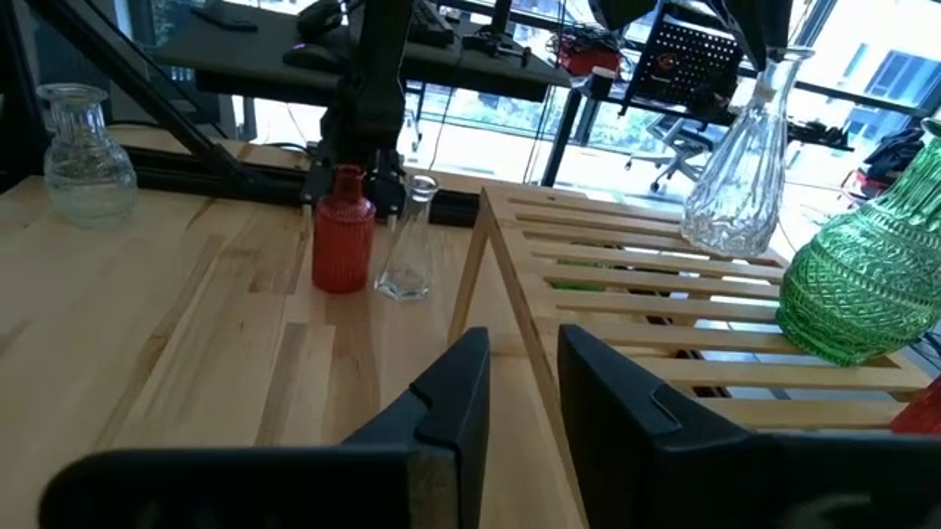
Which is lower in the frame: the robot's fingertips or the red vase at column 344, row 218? the robot's fingertips
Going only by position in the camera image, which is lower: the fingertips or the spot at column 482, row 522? the spot at column 482, row 522
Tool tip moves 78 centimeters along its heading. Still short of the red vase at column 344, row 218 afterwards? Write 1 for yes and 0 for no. 0
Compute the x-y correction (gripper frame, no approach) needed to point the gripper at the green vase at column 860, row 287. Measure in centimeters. 19.2 centimeters to the right, 4.3 centimeters down
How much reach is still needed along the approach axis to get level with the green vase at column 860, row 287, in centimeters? 13.5 centimeters
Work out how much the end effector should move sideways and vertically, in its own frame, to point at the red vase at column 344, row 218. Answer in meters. 0.141 meters to the left, 0.063 meters down
